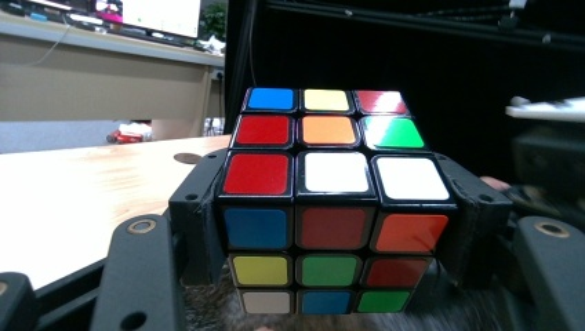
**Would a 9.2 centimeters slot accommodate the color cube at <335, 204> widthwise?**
yes

